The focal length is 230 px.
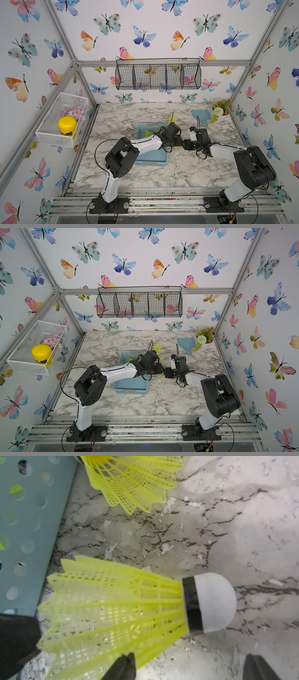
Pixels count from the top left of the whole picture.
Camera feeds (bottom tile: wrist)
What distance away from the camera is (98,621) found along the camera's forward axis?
105 mm

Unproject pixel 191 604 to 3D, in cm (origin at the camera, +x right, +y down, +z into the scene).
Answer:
(1.9, 1.4, 10.3)

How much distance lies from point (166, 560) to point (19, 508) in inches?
3.72

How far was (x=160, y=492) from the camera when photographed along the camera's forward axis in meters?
0.14

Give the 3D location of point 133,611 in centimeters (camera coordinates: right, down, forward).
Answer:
(-0.6, 1.7, 10.5)

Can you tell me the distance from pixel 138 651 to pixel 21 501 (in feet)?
0.37

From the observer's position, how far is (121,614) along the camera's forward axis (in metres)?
0.10

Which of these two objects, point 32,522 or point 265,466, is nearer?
point 265,466

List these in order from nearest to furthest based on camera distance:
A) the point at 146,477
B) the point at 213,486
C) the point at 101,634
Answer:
the point at 101,634 → the point at 213,486 → the point at 146,477

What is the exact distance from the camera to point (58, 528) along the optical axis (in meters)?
0.18

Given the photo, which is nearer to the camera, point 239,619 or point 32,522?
point 239,619

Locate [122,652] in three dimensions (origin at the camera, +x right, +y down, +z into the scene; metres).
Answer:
(-0.010, 0.032, 0.103)

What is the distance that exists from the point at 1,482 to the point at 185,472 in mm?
105

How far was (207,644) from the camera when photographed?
124 millimetres

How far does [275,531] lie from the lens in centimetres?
10.9

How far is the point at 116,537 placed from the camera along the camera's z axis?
0.16 meters

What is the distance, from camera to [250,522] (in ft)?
0.38

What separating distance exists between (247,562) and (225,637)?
0.04m

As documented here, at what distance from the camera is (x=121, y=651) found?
10.4 cm

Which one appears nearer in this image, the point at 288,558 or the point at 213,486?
the point at 288,558

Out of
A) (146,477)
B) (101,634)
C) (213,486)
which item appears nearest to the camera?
(101,634)

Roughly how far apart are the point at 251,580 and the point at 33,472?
0.14 m
